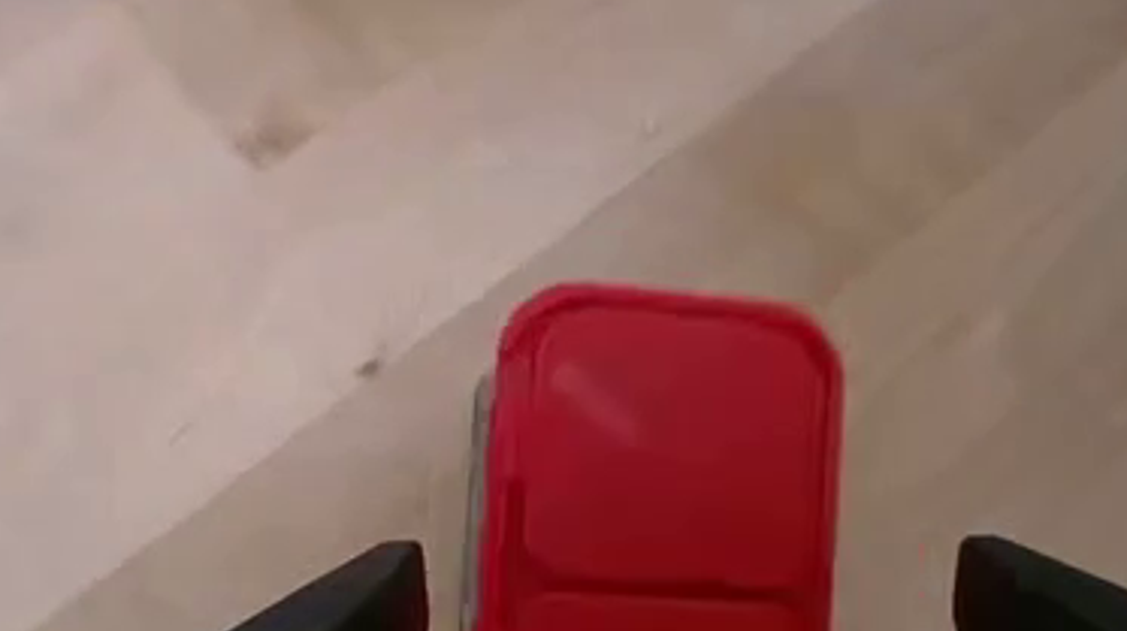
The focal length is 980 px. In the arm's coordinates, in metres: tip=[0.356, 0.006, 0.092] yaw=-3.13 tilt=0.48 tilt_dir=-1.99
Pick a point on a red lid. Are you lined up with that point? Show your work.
Red lid: pixel (654, 532)
Spot straight below the gripper: (641, 580)
Gap right in the image ≈ 0.002 m
Gap up in the image ≈ 0.006 m
Image right, in the arm's axes = (cos(yaw), sin(yaw)) = (cos(-3.13), sin(-3.13)) = (-1.000, -0.012)
Image up, in the arm's axes = (-sin(yaw), cos(yaw)) = (0.012, -1.000)
Move = gap right * image right + gap up * image up = 0.002 * (-1.000, -0.012) + 0.006 * (0.012, -1.000) = (-0.002, -0.006) m
Goal = tip + move = (0.356, 0.006) + (-0.002, -0.006) = (0.354, 0.000) m
Distance to move = sqrt((-0.002)^2 + (-0.006)^2) = 0.006 m
Lined up (within 0.02 m)? 0.006 < 0.02, so yes
